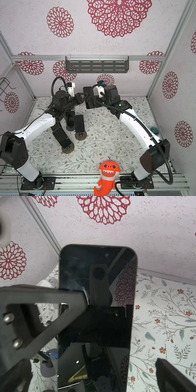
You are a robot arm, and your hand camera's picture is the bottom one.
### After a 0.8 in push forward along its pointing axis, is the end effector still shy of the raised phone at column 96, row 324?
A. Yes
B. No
A

